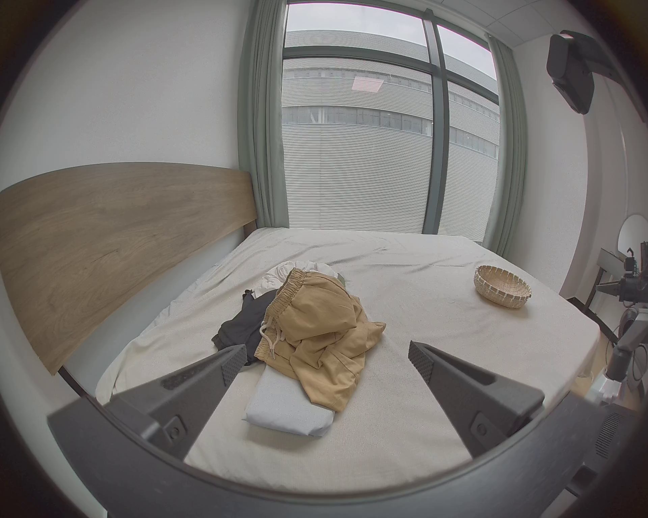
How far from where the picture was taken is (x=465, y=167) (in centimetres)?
121.8

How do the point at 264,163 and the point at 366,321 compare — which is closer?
the point at 366,321

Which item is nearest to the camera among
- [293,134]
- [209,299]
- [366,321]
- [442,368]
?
[442,368]

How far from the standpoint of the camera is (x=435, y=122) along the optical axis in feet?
3.776

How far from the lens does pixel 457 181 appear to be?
50.37 inches

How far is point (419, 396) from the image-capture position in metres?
0.266

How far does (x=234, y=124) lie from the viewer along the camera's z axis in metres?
1.034

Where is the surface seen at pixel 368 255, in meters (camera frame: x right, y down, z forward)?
(0.245, -0.018, 0.921)

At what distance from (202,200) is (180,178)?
16.4cm

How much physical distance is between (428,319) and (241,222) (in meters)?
1.187

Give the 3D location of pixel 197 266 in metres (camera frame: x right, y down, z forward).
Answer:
(-0.585, 0.036, 0.708)

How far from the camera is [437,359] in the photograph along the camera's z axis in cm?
6.6

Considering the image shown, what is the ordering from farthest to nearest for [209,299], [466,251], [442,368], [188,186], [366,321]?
[466,251] → [188,186] → [209,299] → [366,321] → [442,368]

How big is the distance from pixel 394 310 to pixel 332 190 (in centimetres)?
118.5

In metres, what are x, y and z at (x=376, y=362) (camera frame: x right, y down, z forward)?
(0.125, 0.240, 0.359)

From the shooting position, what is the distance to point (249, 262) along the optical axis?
806mm

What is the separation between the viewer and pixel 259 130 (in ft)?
3.546

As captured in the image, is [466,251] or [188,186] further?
[466,251]

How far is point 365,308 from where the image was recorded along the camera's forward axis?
21.26 inches

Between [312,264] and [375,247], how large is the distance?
541 mm

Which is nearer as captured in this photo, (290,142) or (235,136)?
(235,136)

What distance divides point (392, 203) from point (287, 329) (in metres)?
1.488

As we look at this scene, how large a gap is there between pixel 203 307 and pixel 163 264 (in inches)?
8.74
